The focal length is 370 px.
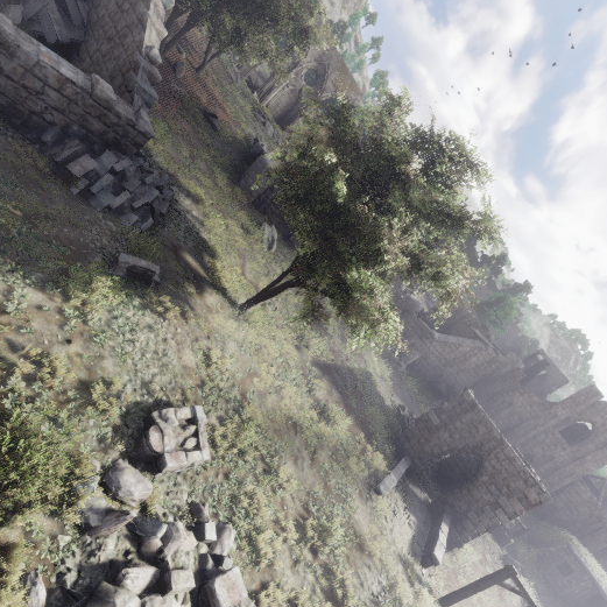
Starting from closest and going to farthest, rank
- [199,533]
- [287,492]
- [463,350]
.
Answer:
[199,533], [287,492], [463,350]

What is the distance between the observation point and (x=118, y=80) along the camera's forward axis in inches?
520

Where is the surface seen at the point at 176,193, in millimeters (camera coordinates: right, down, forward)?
(-5419, -4640, 16277)

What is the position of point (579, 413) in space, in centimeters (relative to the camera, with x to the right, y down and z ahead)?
(2529, 1009, 3334)

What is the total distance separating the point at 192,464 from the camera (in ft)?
27.8

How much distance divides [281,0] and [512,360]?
3417 centimetres

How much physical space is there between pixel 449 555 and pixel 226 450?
15410 mm

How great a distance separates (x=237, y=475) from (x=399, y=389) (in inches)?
822

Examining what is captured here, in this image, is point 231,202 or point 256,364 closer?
point 256,364

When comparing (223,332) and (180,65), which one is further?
(180,65)

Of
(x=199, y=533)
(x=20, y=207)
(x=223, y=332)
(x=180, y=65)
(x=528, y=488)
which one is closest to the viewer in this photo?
(x=199, y=533)

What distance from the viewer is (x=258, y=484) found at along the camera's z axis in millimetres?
10436

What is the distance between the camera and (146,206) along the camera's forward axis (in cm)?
1345

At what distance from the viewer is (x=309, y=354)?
58.5 feet

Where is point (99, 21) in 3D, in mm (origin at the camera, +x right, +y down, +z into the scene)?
(-7832, -10805, 14991)

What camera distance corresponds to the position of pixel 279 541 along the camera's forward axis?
9.54 metres

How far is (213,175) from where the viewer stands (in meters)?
20.9

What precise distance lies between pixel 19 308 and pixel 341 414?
11.8 m

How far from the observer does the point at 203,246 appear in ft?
50.4

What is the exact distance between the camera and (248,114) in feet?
113

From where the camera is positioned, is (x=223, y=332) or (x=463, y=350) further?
(x=463, y=350)

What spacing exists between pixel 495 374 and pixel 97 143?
122 feet

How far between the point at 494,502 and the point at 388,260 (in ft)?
49.6
